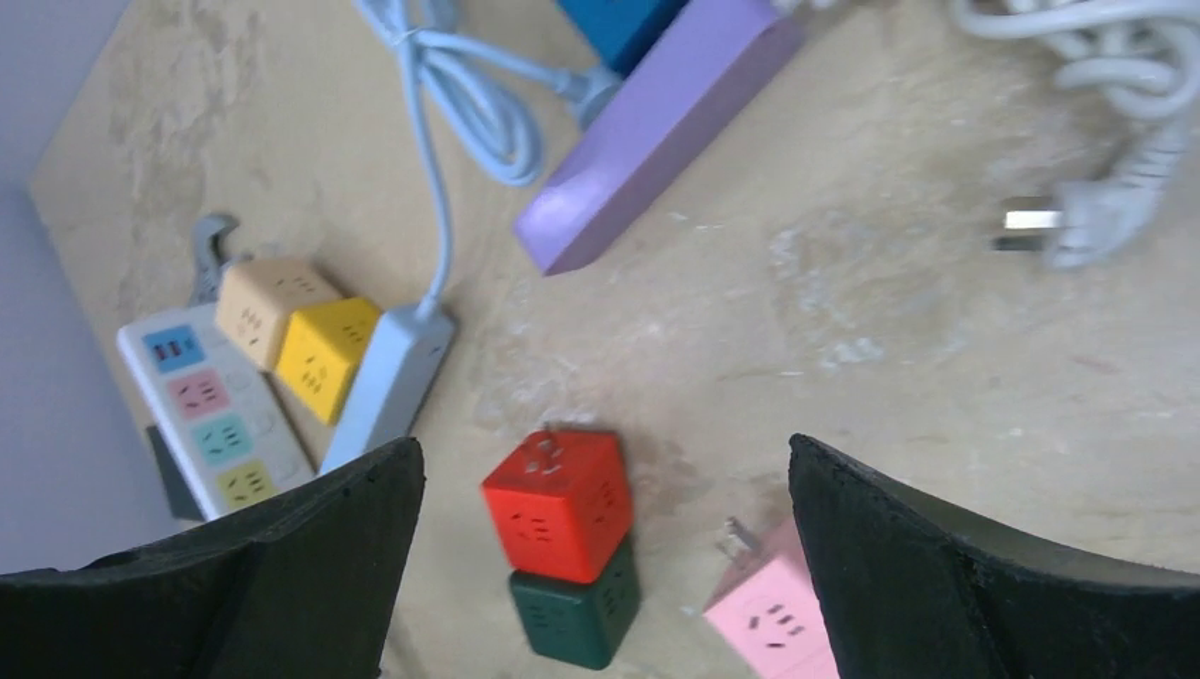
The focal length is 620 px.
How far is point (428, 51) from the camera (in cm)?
28.4
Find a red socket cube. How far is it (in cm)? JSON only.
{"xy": [556, 488], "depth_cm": 31.9}
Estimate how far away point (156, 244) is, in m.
0.571
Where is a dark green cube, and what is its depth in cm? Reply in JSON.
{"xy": [576, 616], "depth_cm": 33.4}
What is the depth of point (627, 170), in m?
0.274
